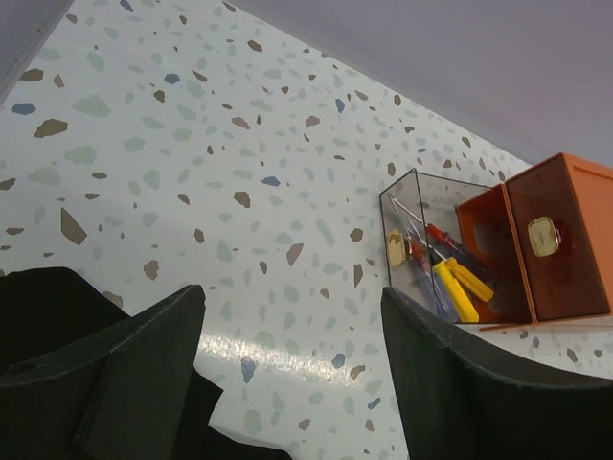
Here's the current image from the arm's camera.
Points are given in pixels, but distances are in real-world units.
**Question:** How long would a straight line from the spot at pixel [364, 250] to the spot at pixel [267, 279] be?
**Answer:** around 4.6 inches

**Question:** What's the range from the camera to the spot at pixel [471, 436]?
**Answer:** around 2.7 inches

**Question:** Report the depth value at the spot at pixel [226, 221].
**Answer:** around 13.9 inches

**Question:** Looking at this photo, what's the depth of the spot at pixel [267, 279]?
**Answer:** around 13.9 inches

